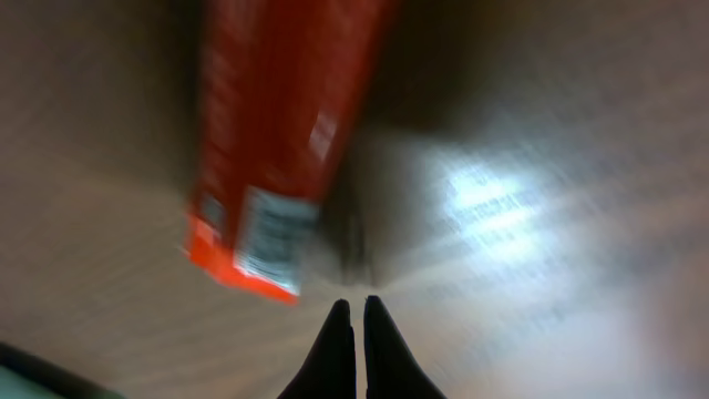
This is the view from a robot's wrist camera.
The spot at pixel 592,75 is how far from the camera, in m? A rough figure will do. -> The distance from the camera to the spot at pixel 592,75 is 0.07m.
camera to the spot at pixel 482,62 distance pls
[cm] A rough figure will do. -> In camera coordinates, the spot at pixel 482,62 has a depth of 7cm.
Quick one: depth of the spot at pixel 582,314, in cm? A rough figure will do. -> The camera is separated from the spot at pixel 582,314 by 10cm.
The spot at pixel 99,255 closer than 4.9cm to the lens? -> nope
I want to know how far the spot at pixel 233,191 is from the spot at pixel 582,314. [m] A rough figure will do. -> The spot at pixel 233,191 and the spot at pixel 582,314 sit about 0.10m from each other.
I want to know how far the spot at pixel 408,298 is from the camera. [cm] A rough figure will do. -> In this image, the depth of the spot at pixel 408,298 is roughly 11cm.
